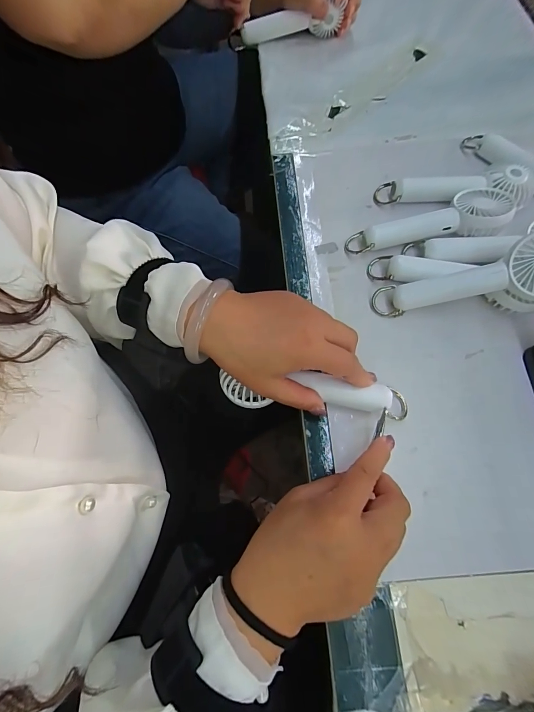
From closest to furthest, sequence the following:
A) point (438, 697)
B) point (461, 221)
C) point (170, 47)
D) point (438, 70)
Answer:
point (438, 697)
point (461, 221)
point (438, 70)
point (170, 47)

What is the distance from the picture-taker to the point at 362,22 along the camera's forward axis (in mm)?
498

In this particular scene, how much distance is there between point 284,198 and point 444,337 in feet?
0.765

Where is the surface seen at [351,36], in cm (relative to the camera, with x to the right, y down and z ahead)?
(12.2, -46.2, 49.3)

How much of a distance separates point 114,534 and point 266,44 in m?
0.632

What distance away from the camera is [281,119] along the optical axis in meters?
0.434

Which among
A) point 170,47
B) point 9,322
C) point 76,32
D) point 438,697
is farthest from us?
point 170,47

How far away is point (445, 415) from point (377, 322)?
10.4 cm

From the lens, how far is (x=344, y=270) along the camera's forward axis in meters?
0.355

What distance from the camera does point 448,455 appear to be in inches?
11.58

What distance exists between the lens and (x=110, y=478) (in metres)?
0.226

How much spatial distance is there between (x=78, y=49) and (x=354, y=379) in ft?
1.157

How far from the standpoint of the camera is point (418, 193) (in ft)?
1.236

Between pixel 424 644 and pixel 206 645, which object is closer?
pixel 206 645

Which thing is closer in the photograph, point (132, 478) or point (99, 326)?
point (132, 478)

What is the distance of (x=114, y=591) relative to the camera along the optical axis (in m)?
0.254

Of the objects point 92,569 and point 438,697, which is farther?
point 438,697

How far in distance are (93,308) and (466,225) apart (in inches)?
14.20

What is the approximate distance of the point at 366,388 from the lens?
0.287 metres

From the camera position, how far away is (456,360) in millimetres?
320

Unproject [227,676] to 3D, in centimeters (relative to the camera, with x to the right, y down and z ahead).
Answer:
(-2.3, 18.6, 19.8)

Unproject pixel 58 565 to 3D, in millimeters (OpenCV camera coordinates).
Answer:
(-113, 113, 184)

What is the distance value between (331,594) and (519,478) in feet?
0.639
